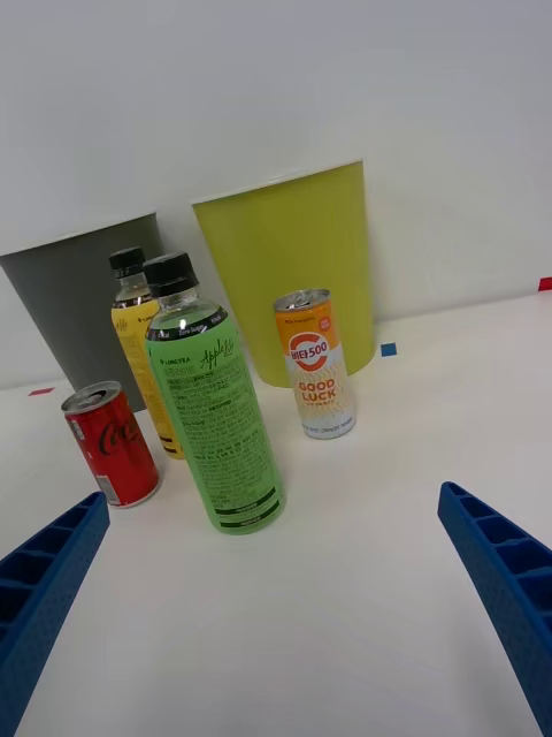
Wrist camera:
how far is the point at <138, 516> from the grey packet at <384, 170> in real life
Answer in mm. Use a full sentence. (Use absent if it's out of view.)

absent

From where this photo was taken, how far away is the green-label bottle (mm)? Use a full sentence. (Use absent if it's out of view.)

From the lens, the green-label bottle is about 294 millimeters away.

Any light green bin in view?

Yes

What depth would a depth sensor at the camera report for the gray bin (mm)? Use a full sentence. (Use absent if it's out of view.)

The distance from the camera to the gray bin is 504 millimeters.

